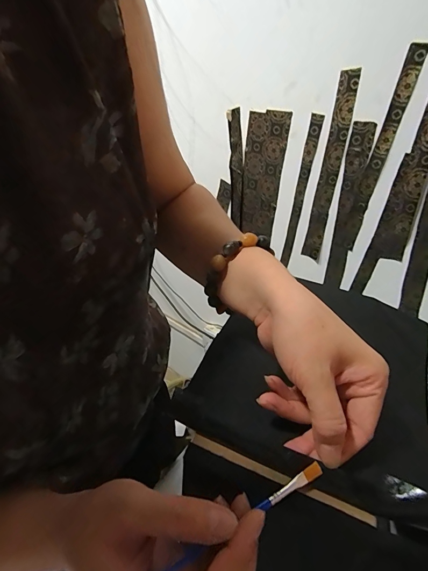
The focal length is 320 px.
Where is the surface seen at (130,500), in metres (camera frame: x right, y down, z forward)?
(-0.049, 0.126, 0.190)

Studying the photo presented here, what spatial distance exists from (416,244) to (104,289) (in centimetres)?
68.9

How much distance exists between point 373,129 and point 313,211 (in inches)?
8.40

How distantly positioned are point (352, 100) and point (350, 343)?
638 mm

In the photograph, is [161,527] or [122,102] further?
[122,102]

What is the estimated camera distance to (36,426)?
0.740ft

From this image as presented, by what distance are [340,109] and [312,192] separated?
0.593 feet

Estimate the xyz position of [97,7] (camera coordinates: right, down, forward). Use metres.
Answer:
(-0.071, -0.168, 0.196)

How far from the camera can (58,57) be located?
0.182 meters

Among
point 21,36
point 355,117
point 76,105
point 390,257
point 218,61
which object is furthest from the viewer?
point 218,61

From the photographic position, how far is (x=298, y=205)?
82.7cm

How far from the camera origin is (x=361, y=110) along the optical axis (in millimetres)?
662

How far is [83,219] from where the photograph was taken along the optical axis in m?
0.220

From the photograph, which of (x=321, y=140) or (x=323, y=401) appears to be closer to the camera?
(x=323, y=401)

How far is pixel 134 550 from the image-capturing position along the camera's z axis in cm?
18.2

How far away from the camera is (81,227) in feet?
0.721

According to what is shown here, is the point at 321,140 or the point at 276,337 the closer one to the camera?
the point at 276,337

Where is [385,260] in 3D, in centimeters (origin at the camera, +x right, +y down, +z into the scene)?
(39.7, -5.8, 74.8)

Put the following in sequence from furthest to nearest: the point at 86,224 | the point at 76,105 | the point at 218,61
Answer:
the point at 218,61 → the point at 86,224 → the point at 76,105

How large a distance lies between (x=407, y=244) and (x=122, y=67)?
0.689 metres

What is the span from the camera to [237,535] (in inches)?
6.96

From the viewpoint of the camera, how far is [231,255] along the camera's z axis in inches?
11.44

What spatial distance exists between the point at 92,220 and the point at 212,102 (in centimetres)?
76.3
